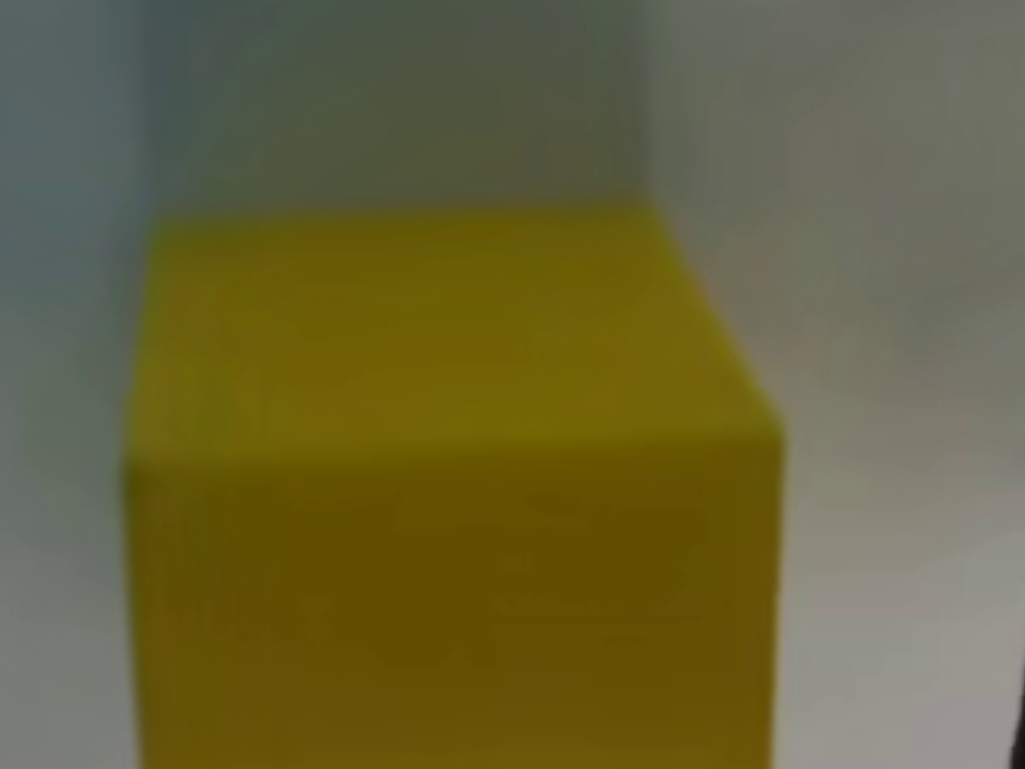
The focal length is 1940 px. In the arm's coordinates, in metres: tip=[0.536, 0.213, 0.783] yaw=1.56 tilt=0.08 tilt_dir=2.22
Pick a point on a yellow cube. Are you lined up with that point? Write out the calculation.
Yellow cube: pixel (456, 552)
Spot straight below the gripper: (368, 617)
Offset right in the picture ≈ 0.005 m
Offset up in the picture ≈ 0.008 m
Picture right, in the arm's axes = (cos(yaw), sin(yaw)) = (cos(1.56), sin(1.56)) = (0.011, 1.000)
Picture up, in the arm's axes = (-sin(yaw), cos(yaw)) = (-1.000, 0.011)
Move = offset right × picture right + offset up × picture up = 0.005 × (0.011, 1.000) + 0.008 × (-1.000, 0.011) = (-0.008, 0.005) m
Target = tip + move = (0.536, 0.213) + (-0.008, 0.005) = (0.528, 0.218) m
Length of the move = √((-0.008)² + 0.005²) = 0.009 m
Lined up (within 0.02 m)? 0.009 < 0.02, so yes
